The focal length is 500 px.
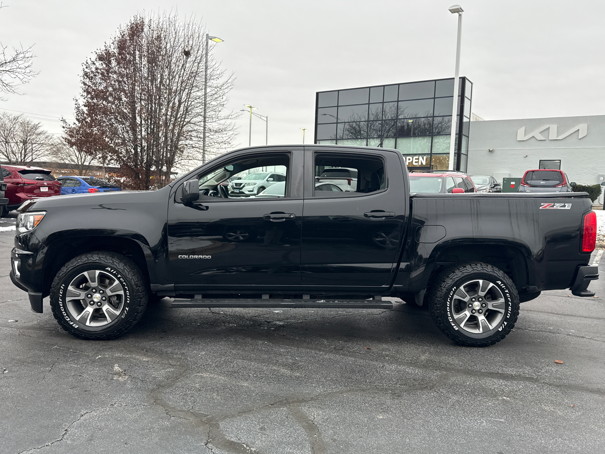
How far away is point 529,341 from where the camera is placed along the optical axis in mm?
4988

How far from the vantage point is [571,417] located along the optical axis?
327 centimetres

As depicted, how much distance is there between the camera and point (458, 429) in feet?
10.1

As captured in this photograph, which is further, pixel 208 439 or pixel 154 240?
pixel 154 240

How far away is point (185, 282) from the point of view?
468cm

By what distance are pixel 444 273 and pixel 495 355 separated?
864 millimetres

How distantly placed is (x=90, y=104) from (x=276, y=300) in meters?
17.1

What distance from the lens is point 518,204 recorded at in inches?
183

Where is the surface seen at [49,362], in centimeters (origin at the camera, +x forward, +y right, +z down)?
(407, -207, 111)

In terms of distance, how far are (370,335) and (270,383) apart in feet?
5.35

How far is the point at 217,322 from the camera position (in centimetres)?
546

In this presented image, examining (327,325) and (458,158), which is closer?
(327,325)

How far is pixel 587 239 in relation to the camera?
465 centimetres

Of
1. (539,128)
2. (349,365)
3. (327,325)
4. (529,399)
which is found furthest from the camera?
(539,128)

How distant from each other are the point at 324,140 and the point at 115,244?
1465 inches

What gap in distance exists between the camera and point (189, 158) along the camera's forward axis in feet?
67.4

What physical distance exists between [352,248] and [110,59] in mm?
17613

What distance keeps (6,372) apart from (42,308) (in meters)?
1.14

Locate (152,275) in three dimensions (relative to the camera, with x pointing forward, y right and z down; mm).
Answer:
(4652, -1403, 458)

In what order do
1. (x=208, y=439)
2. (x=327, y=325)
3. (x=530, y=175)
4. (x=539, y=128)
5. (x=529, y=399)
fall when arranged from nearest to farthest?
(x=208, y=439), (x=529, y=399), (x=327, y=325), (x=530, y=175), (x=539, y=128)

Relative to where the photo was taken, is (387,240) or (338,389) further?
(387,240)

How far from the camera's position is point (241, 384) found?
12.2 ft

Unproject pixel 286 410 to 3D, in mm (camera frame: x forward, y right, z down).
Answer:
(3291, -106, 1213)
